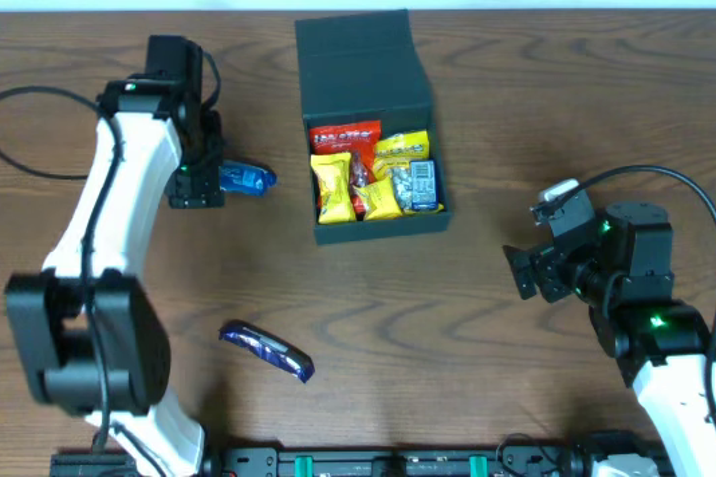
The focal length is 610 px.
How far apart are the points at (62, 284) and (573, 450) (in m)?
0.570
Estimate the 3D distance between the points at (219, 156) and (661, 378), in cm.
54.5
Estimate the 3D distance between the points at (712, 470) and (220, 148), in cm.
61.5
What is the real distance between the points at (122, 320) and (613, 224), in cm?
44.8
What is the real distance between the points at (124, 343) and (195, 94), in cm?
32.0
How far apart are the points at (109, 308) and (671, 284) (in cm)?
49.9
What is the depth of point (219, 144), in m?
0.764
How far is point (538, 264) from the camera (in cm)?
69.9
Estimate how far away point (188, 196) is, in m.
0.768
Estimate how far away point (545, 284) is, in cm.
71.2
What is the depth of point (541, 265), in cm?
70.0
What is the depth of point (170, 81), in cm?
63.8
